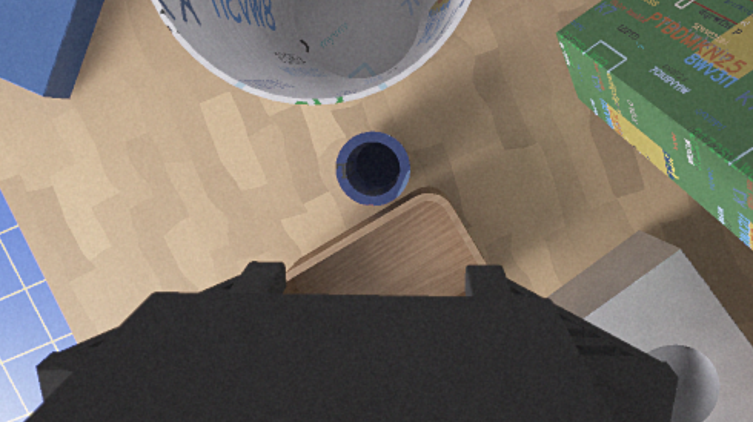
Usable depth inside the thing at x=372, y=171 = 32 millimeters
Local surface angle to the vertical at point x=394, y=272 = 90°
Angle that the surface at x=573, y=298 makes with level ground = 90°
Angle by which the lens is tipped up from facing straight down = 9°
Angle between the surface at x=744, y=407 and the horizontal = 0°
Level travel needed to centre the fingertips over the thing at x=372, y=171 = 26 millimeters
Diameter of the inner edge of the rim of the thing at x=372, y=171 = 23 millimeters
